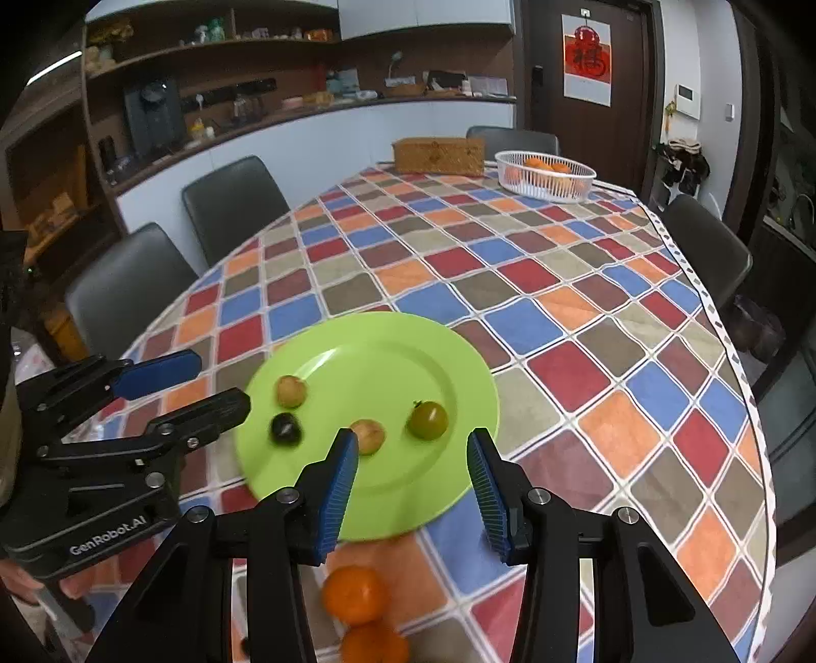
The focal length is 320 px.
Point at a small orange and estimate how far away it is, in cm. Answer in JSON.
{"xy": [355, 594], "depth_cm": 13.5}
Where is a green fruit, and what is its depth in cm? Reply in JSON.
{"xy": [429, 417], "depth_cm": 22.6}
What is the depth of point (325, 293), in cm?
39.2
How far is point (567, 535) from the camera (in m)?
0.063
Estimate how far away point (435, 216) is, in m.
0.548
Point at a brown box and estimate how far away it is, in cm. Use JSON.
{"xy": [414, 155], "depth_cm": 75.9}
